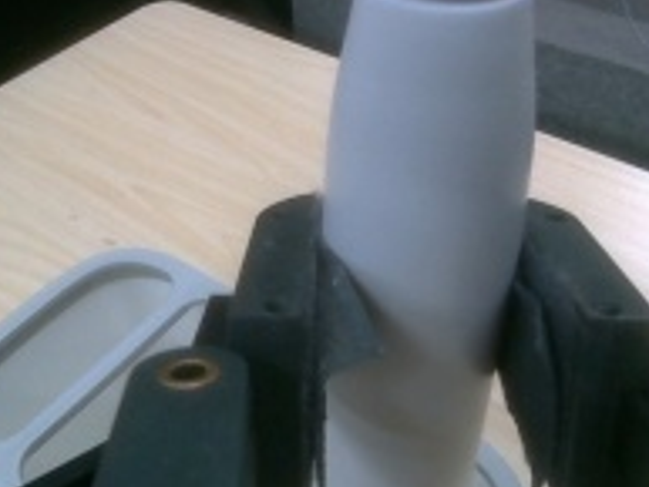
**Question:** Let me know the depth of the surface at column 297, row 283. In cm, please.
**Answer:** 7.9cm.

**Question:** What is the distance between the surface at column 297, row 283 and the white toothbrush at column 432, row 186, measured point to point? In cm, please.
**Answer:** 1.8cm.

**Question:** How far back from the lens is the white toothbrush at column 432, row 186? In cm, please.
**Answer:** 7.9cm.

